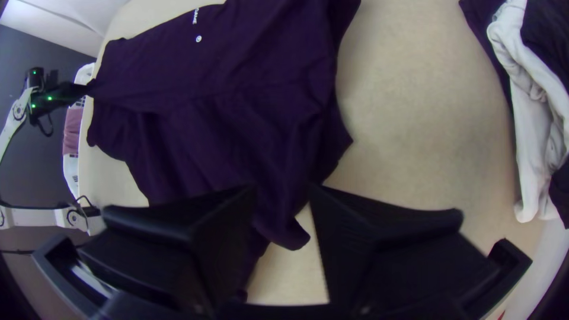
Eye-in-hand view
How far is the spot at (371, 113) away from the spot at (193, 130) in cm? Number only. 19.9
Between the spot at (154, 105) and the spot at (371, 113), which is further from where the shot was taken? spot at (154, 105)
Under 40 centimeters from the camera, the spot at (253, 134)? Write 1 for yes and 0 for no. 1
